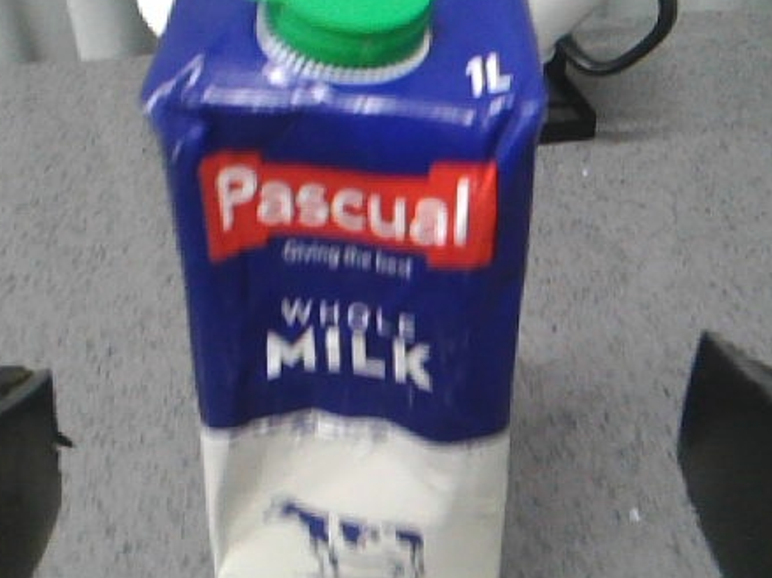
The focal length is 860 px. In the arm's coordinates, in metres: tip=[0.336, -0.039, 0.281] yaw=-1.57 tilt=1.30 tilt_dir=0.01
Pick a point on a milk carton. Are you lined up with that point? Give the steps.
Milk carton: at (352, 346)
Where the gripper would land if it went straight down: below the picture
Error right in the picture ≈ -0.003 m
Error up in the picture ≈ 0.055 m
Picture right, in the arm's axes = (cos(yaw), sin(yaw)) = (cos(-1.57), sin(-1.57)) = (0.001, -1.000)
Picture up, in the arm's axes = (-sin(yaw), cos(yaw)) = (1.000, 0.001)
Move = error right · picture right + error up · picture up = -0.003 · (0.001, -1.000) + 0.055 · (1.000, 0.001) = (0.055, 0.003) m
Target = tip + move = (0.336, -0.039) + (0.055, 0.003) = (0.391, -0.036) m
Distance to move = √(0.055² + 0.003²) = 0.055 m
Lined up (within 0.02 m)? 0.055 ≥ 0.02, so no
